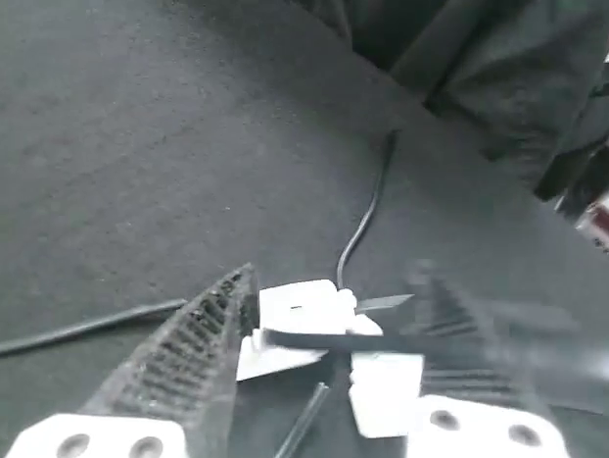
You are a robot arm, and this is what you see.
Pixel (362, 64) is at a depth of 306 millimetres.
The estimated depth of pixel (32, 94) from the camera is 209 millimetres.
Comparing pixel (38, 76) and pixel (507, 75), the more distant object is pixel (507, 75).
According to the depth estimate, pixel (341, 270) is 209 millimetres from the camera.
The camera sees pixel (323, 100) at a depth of 273 millimetres.
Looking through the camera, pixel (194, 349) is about 95 millimetres away.
